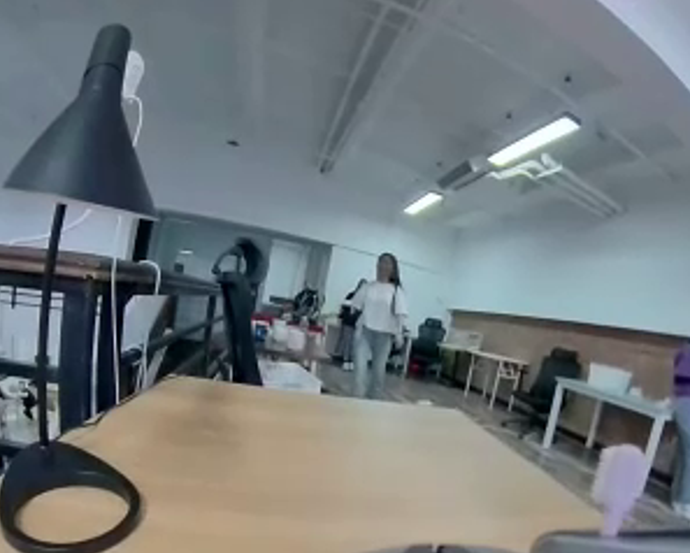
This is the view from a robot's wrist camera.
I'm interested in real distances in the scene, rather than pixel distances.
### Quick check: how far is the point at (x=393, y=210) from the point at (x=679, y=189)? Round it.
4.1 m.

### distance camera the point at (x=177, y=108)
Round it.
4.9 m.

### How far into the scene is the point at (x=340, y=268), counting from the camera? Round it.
5.7 m.

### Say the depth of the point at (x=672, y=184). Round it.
2.7 m.

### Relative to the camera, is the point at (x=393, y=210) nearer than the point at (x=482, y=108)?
Nope.

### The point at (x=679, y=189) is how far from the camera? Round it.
2.6 m.

